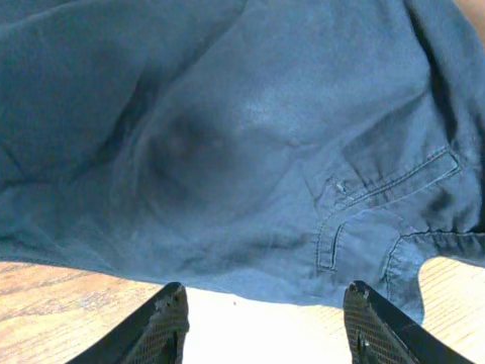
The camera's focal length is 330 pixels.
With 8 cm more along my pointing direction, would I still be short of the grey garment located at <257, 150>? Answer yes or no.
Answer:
yes
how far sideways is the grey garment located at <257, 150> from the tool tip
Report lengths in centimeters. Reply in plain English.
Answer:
Probably 0.7 cm left.
